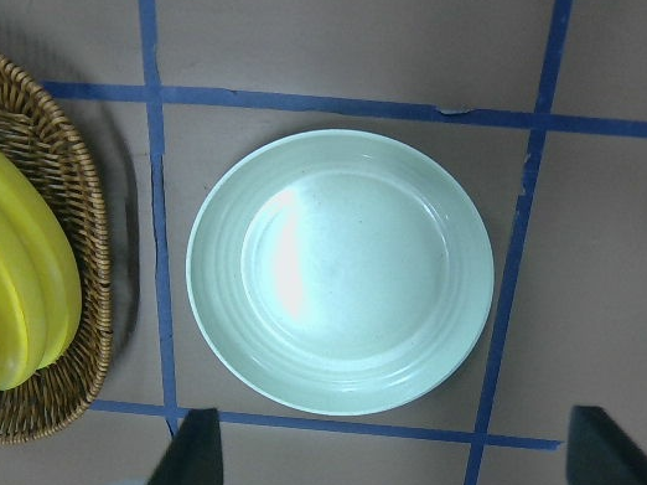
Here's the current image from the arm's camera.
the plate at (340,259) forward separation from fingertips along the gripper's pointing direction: 23 cm
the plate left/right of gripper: Left
